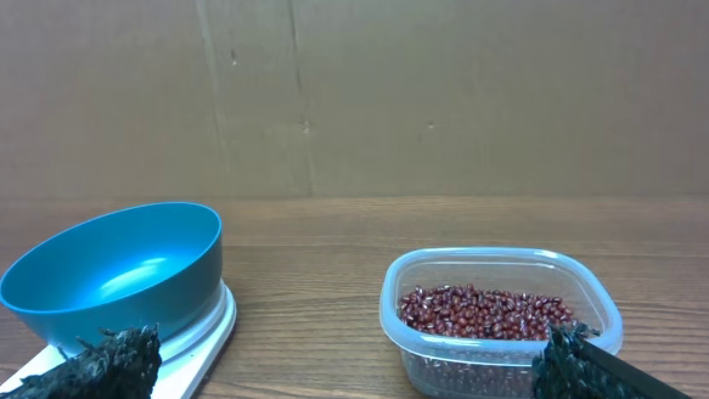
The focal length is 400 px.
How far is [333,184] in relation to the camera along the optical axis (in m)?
0.653

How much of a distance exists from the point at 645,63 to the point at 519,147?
18.5 cm

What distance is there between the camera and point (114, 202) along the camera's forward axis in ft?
2.319

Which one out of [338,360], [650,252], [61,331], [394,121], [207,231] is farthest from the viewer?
[394,121]

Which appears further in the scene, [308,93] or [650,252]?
[308,93]

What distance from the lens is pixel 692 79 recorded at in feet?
1.702

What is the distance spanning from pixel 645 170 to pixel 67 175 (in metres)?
0.970

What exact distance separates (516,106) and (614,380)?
553 millimetres

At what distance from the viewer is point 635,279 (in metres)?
0.403

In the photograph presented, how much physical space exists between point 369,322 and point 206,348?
14.6 cm

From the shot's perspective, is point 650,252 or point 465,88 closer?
point 650,252

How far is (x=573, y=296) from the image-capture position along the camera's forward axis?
1.006ft

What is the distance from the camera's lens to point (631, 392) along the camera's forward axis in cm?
6.6

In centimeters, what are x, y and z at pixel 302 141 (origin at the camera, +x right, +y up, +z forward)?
(-8.3, 9.2, 63.2)

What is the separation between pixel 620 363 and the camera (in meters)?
0.074

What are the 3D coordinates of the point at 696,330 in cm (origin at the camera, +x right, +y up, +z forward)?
(29.5, -11.3, 33.5)

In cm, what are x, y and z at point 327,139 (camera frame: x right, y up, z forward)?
(-4.2, 9.5, 62.5)

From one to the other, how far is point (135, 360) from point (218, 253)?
0.858 ft

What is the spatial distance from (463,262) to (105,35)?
634mm

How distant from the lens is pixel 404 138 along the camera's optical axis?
60.6 cm

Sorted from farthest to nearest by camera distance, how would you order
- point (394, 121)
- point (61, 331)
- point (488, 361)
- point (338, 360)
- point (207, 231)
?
point (394, 121) > point (207, 231) > point (338, 360) > point (61, 331) > point (488, 361)

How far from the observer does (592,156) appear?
576 millimetres
